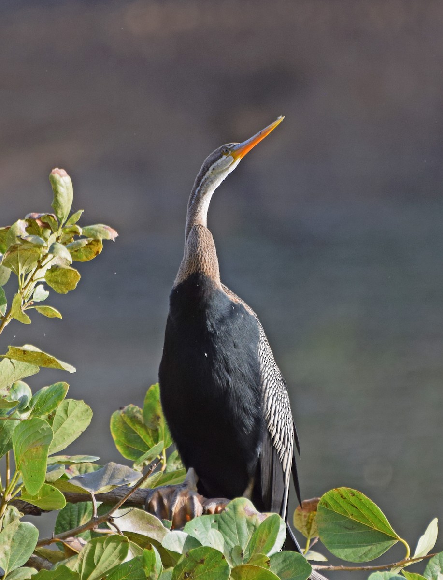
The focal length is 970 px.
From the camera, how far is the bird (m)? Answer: 1.188
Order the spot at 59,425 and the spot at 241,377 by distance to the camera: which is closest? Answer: spot at 59,425
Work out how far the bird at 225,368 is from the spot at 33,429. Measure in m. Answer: 0.474
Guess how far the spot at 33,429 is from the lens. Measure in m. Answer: 0.737
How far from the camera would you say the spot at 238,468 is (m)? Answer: 1.242
